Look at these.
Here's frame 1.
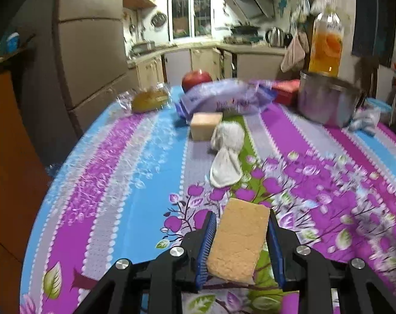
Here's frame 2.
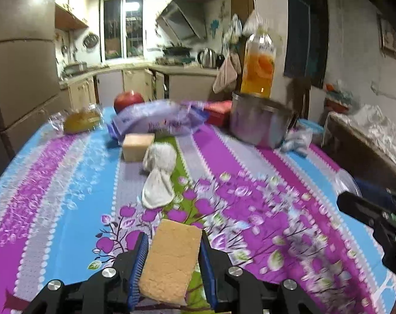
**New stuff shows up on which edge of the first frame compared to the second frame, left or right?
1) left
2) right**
1

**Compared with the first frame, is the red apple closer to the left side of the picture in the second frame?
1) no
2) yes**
2

